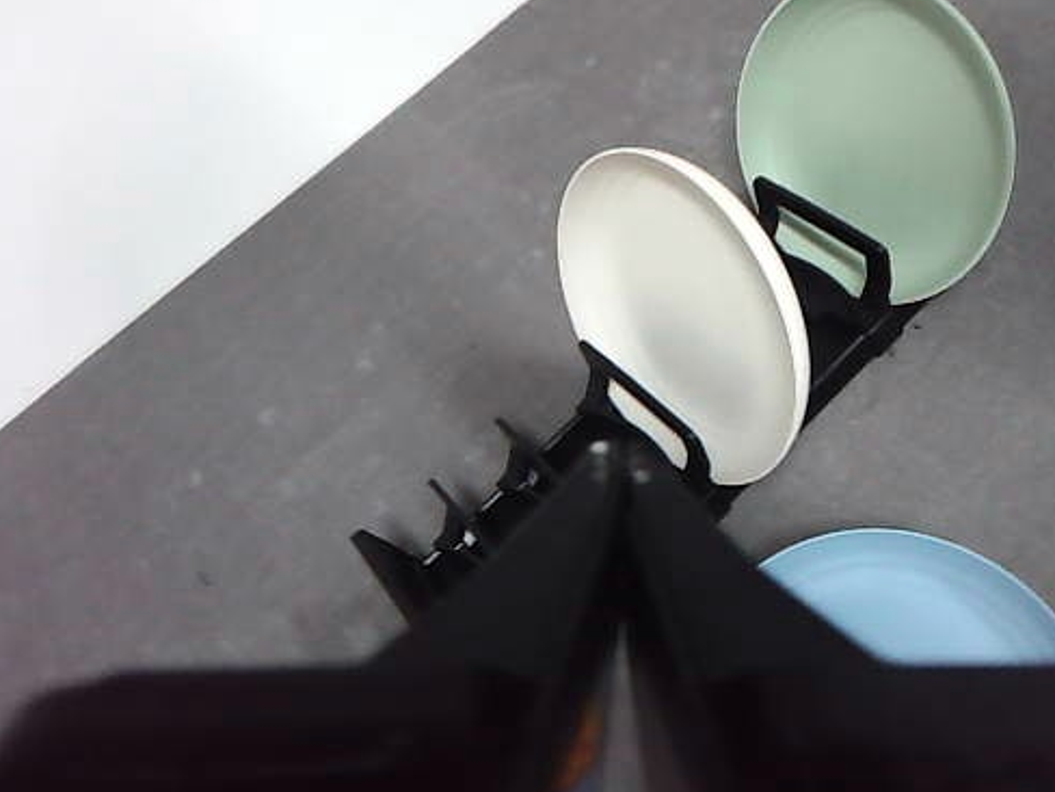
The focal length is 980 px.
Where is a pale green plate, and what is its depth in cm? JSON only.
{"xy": [874, 109], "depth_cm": 60.0}
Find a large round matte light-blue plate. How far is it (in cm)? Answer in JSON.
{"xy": [917, 600], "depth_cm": 51.6}
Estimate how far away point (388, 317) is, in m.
0.759
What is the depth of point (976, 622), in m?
0.502
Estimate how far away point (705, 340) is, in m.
0.552
